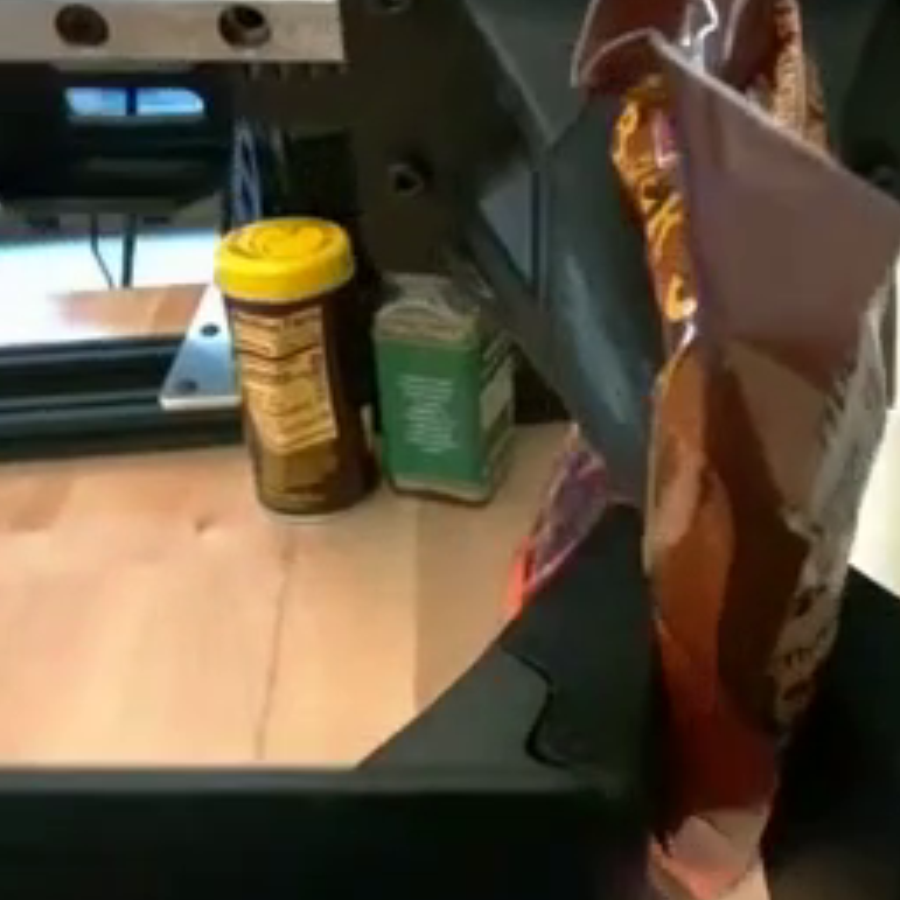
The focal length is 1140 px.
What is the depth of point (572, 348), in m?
0.111
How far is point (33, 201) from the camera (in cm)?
15.7
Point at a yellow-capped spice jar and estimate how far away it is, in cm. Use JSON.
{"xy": [281, 260], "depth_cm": 39.1}
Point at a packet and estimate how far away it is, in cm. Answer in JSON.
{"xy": [772, 232], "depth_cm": 6.6}
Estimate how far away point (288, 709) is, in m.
0.353
